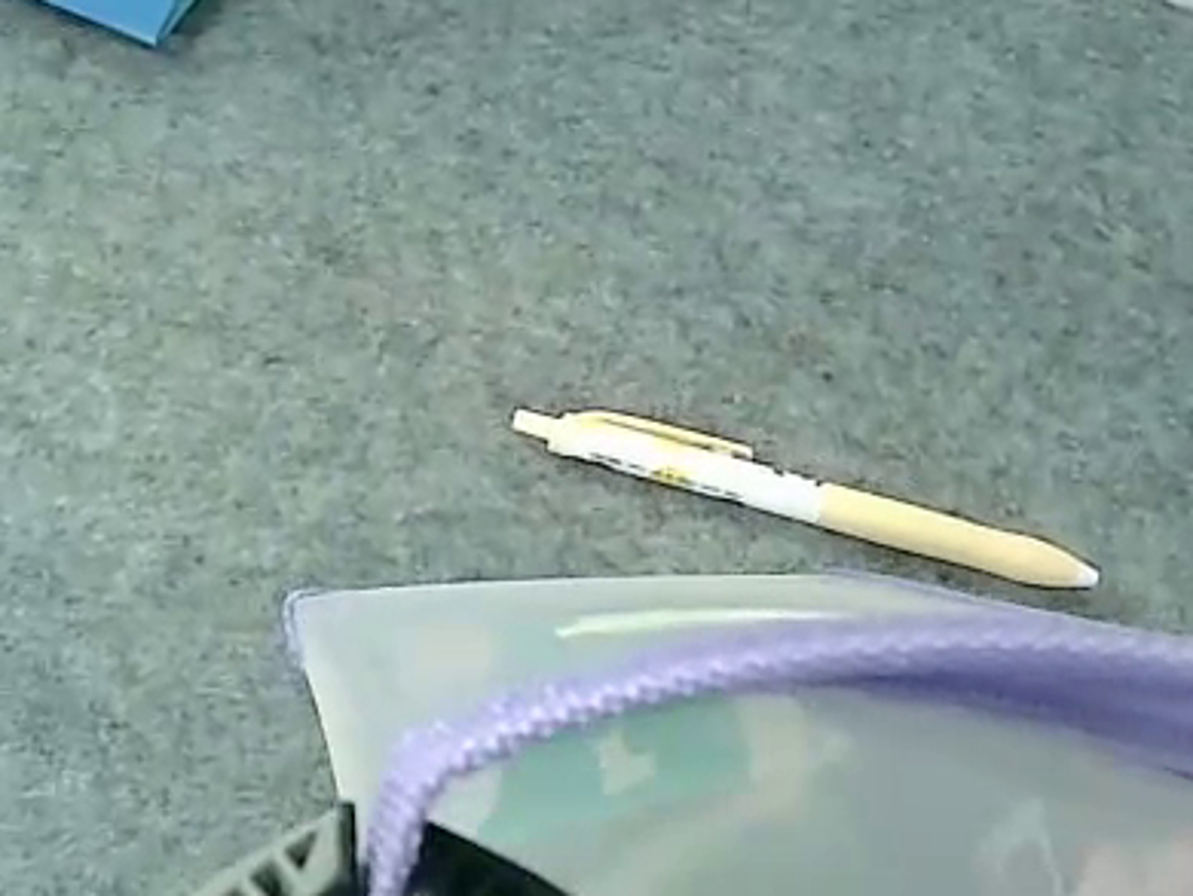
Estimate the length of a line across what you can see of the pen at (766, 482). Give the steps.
Real size ≈ 14.4 cm
Edges: (518, 413), (1096, 574)
Size in the image = √((1096 - 518)² + (574 - 413)²) = 600 px
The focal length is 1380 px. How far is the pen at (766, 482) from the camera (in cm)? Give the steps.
Depth = focal length × real size / size in the image = 1380 × 14.4 / 600 = 33.1 cm
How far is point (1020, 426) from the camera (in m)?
0.353
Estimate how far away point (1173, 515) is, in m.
0.345
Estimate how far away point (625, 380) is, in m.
0.350
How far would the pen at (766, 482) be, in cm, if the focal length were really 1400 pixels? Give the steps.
Depth = focal length × real size / size in the image = 1400 × 14.4 / 600 = 33.6 cm
